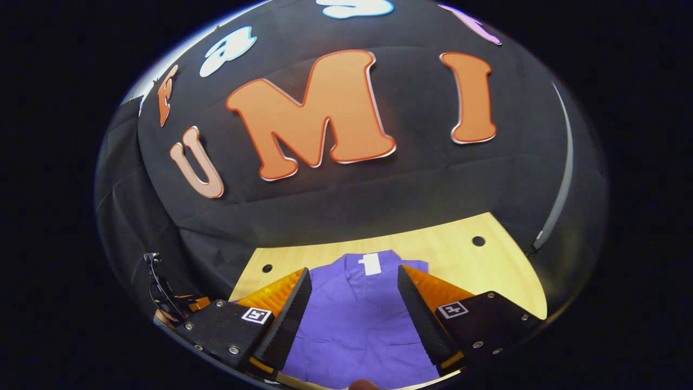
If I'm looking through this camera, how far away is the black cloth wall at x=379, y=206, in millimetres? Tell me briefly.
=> Somewhere near 541 mm.
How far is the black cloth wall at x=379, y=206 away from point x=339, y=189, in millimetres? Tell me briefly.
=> ~145 mm
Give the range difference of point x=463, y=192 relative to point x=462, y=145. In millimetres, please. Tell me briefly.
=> by 124 mm
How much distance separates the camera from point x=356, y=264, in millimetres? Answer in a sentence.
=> It's roughly 568 mm from the lens.
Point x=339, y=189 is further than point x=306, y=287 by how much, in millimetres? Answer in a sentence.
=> Point x=339, y=189 sits 360 mm further back.
